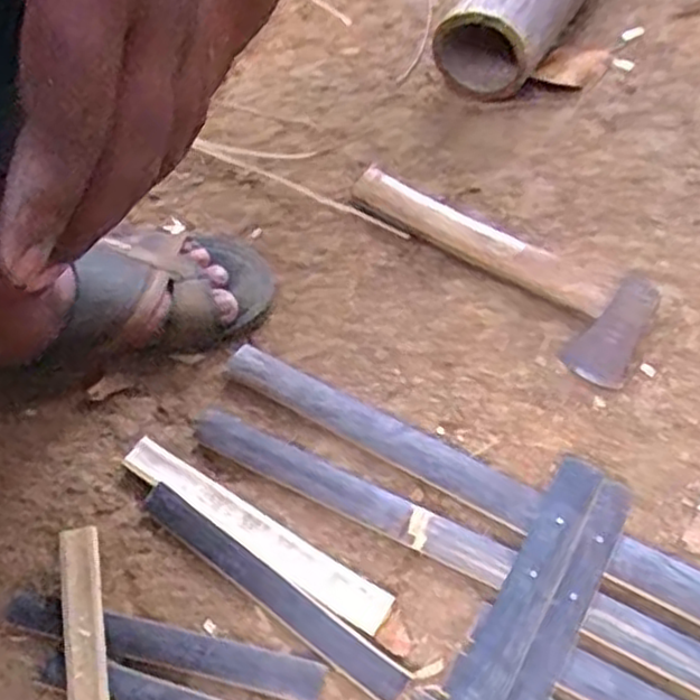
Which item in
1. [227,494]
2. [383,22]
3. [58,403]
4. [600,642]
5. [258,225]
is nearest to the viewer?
[600,642]

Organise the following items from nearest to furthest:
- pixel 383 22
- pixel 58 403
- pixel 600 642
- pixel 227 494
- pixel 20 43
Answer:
1. pixel 20 43
2. pixel 600 642
3. pixel 227 494
4. pixel 58 403
5. pixel 383 22

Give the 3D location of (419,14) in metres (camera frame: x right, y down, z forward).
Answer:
(0.076, -0.368, 0.876)

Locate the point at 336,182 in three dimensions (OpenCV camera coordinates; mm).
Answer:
(-13, -155, 733)

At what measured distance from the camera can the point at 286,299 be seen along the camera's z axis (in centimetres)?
66.1

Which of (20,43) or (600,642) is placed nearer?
(20,43)

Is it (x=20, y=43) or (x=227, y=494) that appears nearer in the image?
(x=20, y=43)

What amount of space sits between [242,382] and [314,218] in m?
0.182

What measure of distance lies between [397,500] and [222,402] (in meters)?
0.157

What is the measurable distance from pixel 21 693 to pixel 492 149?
58.9cm

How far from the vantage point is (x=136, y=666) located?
19.48 inches

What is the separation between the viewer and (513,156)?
0.744 metres

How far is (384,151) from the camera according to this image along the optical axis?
756 mm

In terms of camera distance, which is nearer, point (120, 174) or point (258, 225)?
point (120, 174)

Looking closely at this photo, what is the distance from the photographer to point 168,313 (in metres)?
0.622

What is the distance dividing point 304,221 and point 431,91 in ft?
0.708

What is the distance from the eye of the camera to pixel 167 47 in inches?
8.71

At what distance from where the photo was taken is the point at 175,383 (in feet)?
2.034

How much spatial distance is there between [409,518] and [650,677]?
0.173 meters

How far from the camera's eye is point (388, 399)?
609mm

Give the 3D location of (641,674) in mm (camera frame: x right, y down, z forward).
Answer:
(176, 197, 481)

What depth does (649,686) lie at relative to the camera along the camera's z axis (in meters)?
0.477

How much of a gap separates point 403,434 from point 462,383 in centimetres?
6.6
